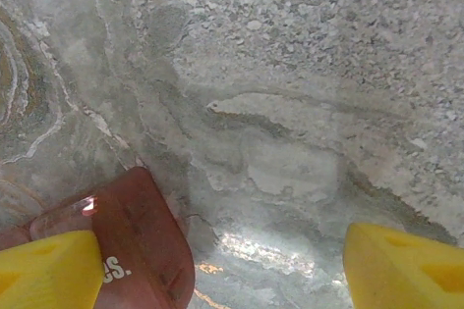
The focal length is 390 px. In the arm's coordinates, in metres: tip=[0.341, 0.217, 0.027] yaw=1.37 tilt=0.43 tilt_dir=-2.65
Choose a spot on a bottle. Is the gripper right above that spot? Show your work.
Bottle: pixel (146, 290)
Going straight down, the gripper lands at: (234, 221)
Error right in the image ≈ -0.016 m
Error up in the image ≈ -0.009 m
Image right, in the arm's axes = (cos(yaw), sin(yaw)) = (cos(1.37), sin(1.37)) = (0.199, 0.980)
Image up, in the arm's axes = (-sin(yaw), cos(yaw)) = (-0.980, 0.199)
Move = error right × image right + error up × image up = -0.016 × (0.199, 0.980) + (-0.009) × (-0.980, 0.199) = (0.006, -0.017) m
Target = tip + move = (0.341, 0.217) + (0.006, -0.017) = (0.347, 0.200) m
Distance to move = √(0.006² + (-0.017)²) = 0.018 m
Lined up (within 0.02 m)? 0.018 < 0.02, so yes
